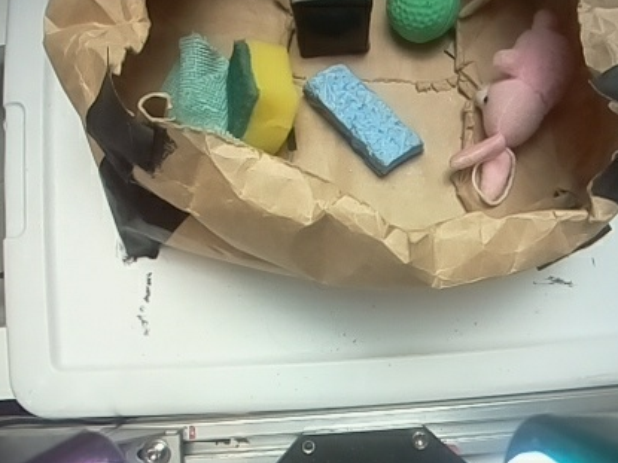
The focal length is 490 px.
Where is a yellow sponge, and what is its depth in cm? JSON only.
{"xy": [265, 91], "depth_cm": 24.9}
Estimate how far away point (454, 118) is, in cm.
29.1
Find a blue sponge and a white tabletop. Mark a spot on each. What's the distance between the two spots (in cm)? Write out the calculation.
Blue sponge: at (364, 119), depth ≈ 27.8 cm
White tabletop: at (346, 328), depth ≈ 29.5 cm
Difference in the image plane ≈ 12.0 cm
Depth difference = 29.5 − 27.8 = 1.7 cm
Total distance = √(difference in the image plane² + depth difference²) = √(12.0² + 1.7²) = 12.1 cm
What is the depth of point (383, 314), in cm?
29.4
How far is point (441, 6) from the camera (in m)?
0.27
